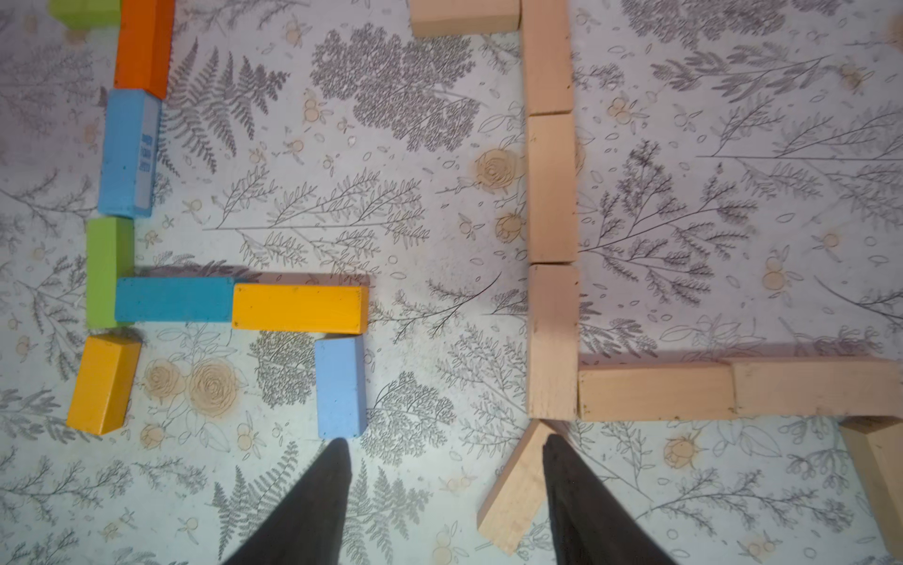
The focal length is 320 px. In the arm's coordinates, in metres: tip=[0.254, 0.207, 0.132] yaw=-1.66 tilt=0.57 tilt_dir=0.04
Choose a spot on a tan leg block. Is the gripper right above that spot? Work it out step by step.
Tan leg block: pixel (515, 486)
Going straight down, the gripper lands at: (462, 376)
Error right in the picture ≈ 0.034 m
Error up in the picture ≈ -0.059 m
Picture right, in the arm's axes = (cos(yaw), sin(yaw)) = (cos(-1.66), sin(-1.66)) = (-0.089, -0.996)
Picture up, in the arm's axes = (-sin(yaw), cos(yaw)) = (0.996, -0.089)
Move = error right × picture right + error up × picture up = 0.034 × (-0.089, -0.996) + (-0.059) × (0.996, -0.089) = (-0.062, -0.029) m
New position = tip + move = (0.254, 0.207) + (-0.062, -0.029) = (0.192, 0.178) m
Distance to move = √((-0.062)² + (-0.029)²) = 0.068 m
Lined up (within 0.02 m)? 0.068 ≥ 0.02, so no
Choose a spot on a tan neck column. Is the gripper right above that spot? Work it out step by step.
Tan neck column: pixel (552, 342)
Going straight down, the gripper lands at: (462, 376)
Error right in the picture ≈ 0.058 m
Error up in the picture ≈ 0.024 m
Picture right, in the arm's axes = (cos(yaw), sin(yaw)) = (cos(-1.66), sin(-1.66)) = (-0.089, -0.996)
Picture up, in the arm's axes = (-sin(yaw), cos(yaw)) = (0.996, -0.089)
Move = error right × picture right + error up × picture up = 0.058 × (-0.089, -0.996) + 0.024 × (0.996, -0.089) = (0.019, -0.060) m
New position = tip + move = (0.254, 0.207) + (0.019, -0.060) = (0.273, 0.147) m
Distance to move = √(0.019² + (-0.060)²) = 0.063 m
Lined up (within 0.02 m)? 0.063 ≥ 0.02, so no
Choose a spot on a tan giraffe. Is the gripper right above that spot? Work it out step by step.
Tan giraffe: pixel (654, 391)
Going straight down, the gripper lands at: (462, 376)
Error right in the picture ≈ 0.118 m
Error up in the picture ≈ -0.003 m
Picture right, in the arm's axes = (cos(yaw), sin(yaw)) = (cos(-1.66), sin(-1.66)) = (-0.089, -0.996)
Picture up, in the arm's axes = (-sin(yaw), cos(yaw)) = (0.996, -0.089)
Move = error right × picture right + error up × picture up = 0.118 × (-0.089, -0.996) + (-0.003) × (0.996, -0.089) = (-0.013, -0.117) m
New position = tip + move = (0.254, 0.207) + (-0.013, -0.117) = (0.241, 0.090) m
Distance to move = √((-0.013)² + (-0.117)²) = 0.118 m
Lined up (within 0.02 m)? 0.118 ≥ 0.02, so no
